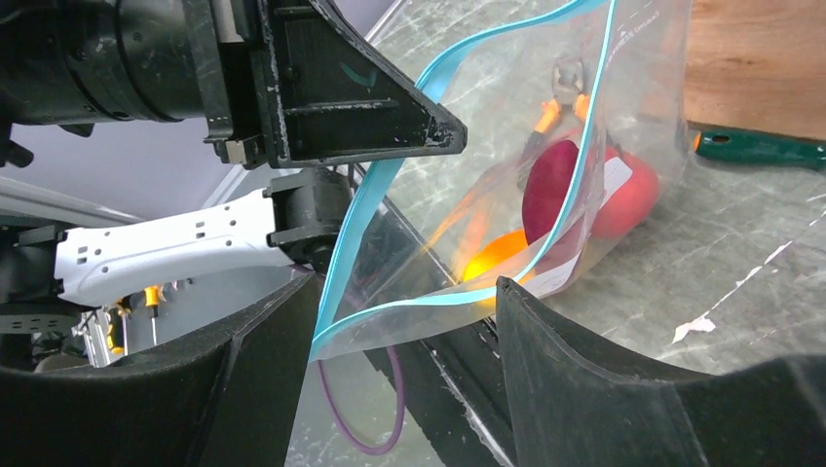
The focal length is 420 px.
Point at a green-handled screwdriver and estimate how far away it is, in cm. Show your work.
Location: (738, 146)
Edges: (759, 165), (762, 132)
Span in pixels = sqrt((762 - 759)^2 + (165 - 132)^2) = 33 px
Real span ≈ 2.6 cm
Distance from the camera = focal length * real span / span in pixels = 420 * 2.6 / 33 = 33.1 cm
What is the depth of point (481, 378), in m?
0.404
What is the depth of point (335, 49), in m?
0.178
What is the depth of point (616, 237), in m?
0.355
